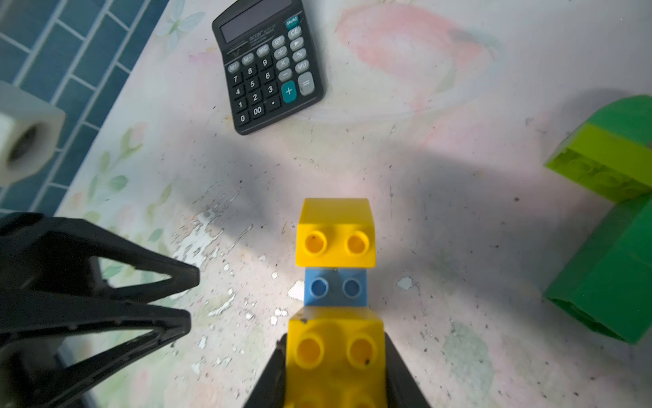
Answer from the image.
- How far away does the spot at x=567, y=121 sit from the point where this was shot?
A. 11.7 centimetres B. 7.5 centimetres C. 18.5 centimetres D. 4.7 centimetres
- C.
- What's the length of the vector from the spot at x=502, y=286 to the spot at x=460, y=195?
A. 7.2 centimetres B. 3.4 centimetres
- A.
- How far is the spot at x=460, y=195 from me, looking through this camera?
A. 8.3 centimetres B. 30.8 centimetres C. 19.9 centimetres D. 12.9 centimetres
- C.
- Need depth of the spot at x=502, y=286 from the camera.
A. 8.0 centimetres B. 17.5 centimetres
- B.
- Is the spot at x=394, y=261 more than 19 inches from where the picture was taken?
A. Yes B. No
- B.
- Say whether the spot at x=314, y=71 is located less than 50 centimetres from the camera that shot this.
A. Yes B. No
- A.
